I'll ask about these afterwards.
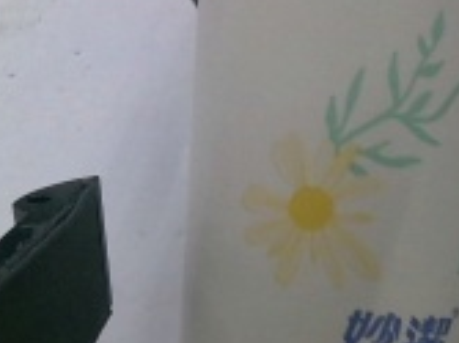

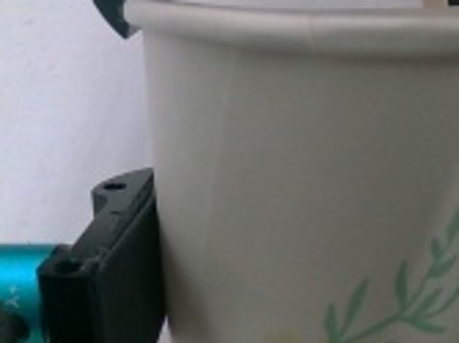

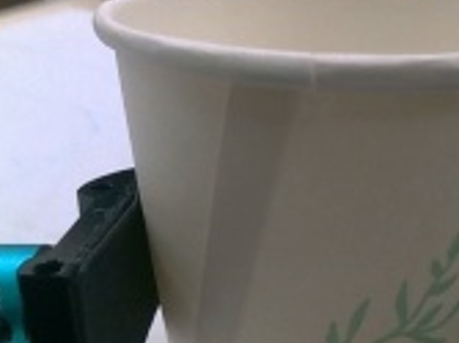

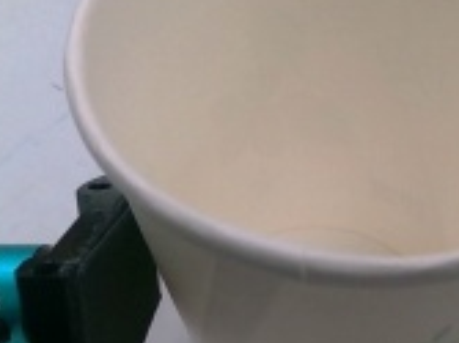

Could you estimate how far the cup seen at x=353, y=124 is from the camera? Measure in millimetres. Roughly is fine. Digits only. 103
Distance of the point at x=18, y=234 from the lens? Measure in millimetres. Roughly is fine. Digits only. 156
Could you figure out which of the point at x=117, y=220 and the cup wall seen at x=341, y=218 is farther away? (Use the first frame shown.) point at x=117, y=220
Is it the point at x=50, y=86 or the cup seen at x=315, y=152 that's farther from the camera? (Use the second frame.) point at x=50, y=86
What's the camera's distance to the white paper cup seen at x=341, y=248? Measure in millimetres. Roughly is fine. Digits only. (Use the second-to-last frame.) 68
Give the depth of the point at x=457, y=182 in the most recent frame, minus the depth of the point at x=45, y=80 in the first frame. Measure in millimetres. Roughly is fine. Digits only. -201
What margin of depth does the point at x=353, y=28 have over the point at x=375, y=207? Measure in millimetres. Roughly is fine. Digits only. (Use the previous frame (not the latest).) 51
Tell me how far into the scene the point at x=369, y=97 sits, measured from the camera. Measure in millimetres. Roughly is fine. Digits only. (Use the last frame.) 99
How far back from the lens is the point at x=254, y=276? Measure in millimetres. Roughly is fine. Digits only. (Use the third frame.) 73
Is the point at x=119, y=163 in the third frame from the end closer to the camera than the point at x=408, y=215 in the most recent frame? Nope
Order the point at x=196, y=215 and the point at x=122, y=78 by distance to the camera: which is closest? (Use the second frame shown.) point at x=196, y=215
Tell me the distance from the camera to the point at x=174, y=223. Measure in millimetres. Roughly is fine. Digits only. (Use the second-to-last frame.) 80
